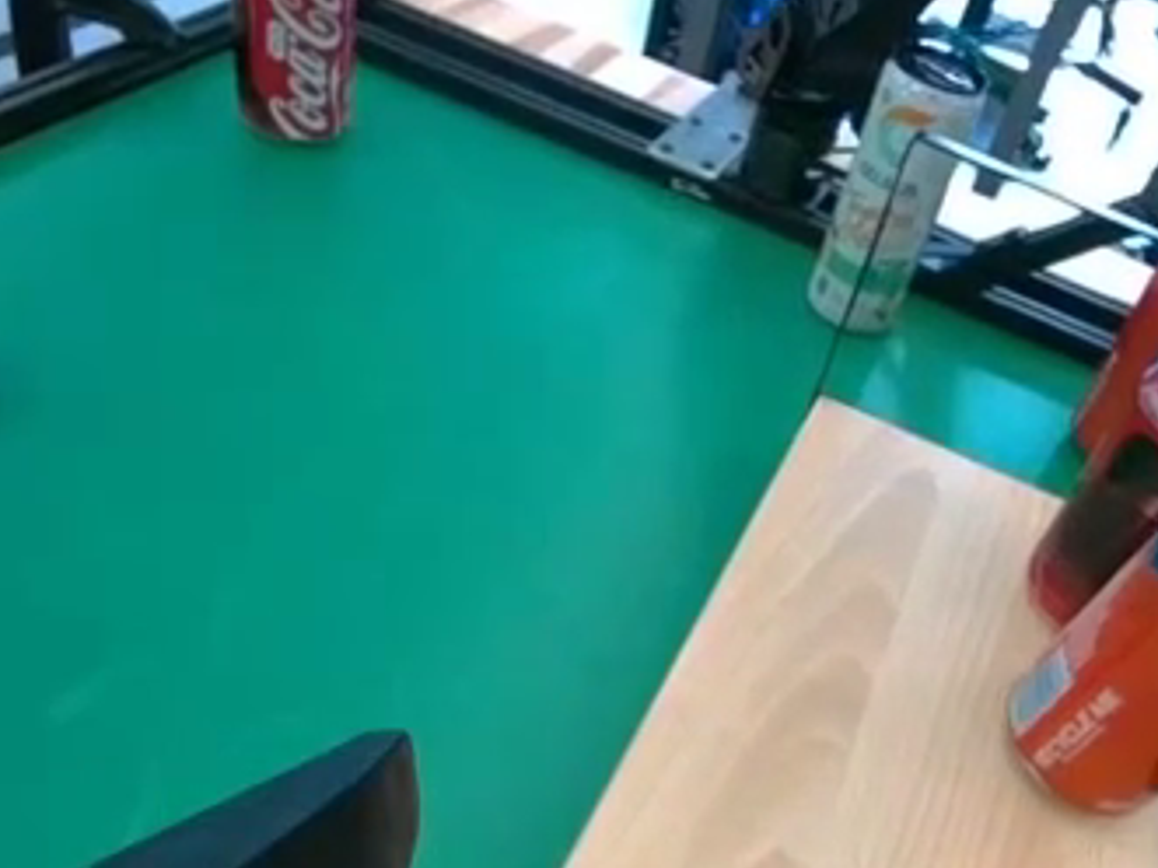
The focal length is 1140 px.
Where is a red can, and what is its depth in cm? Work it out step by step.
Location: (306, 99)
Edges: (236, 43), (351, 43)
Size in the image = 351 - 236 = 115 px
Physical size ≈ 6.8 cm
Depth = focal length * physical size / size in the image = 1140 * 6.8 / 115 = 67.4 cm
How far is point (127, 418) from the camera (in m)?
0.495
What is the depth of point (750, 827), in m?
0.373
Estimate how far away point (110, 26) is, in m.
0.696
